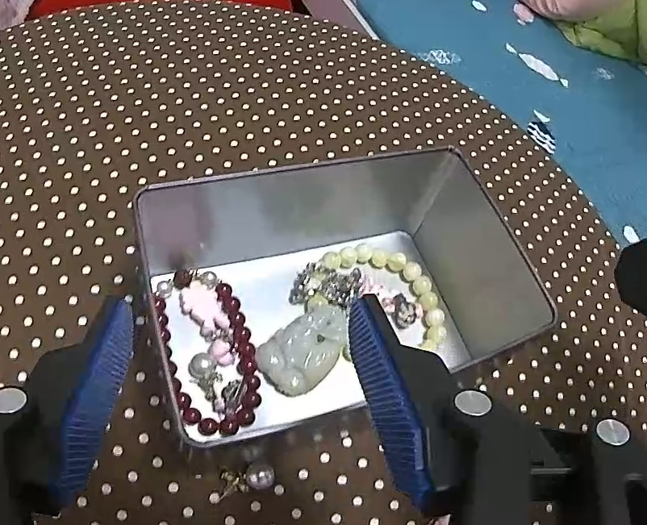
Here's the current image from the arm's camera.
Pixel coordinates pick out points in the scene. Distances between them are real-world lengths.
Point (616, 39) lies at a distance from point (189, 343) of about 1454 millimetres.
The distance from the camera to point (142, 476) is 178 millimetres.
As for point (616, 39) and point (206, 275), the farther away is point (616, 39).
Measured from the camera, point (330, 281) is 237 millimetres away.
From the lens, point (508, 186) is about 319 millimetres away.
